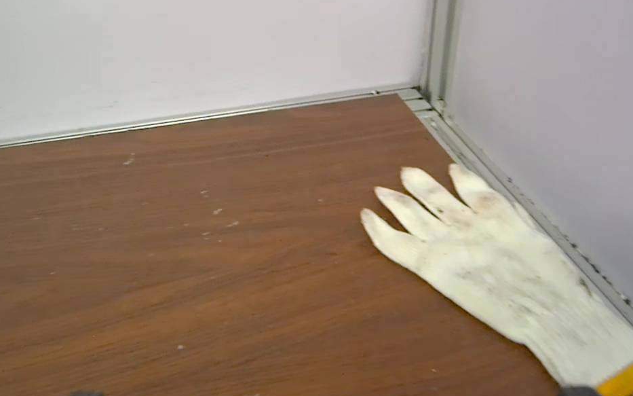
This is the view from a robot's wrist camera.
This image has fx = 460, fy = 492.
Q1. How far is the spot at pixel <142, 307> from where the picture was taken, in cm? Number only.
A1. 32

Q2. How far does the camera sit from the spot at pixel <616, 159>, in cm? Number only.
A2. 37

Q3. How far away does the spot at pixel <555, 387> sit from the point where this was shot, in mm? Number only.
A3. 276

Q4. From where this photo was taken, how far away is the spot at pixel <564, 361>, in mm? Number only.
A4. 282

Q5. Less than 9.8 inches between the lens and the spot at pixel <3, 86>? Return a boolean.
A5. false

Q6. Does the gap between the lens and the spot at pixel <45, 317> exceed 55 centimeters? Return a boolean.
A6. false

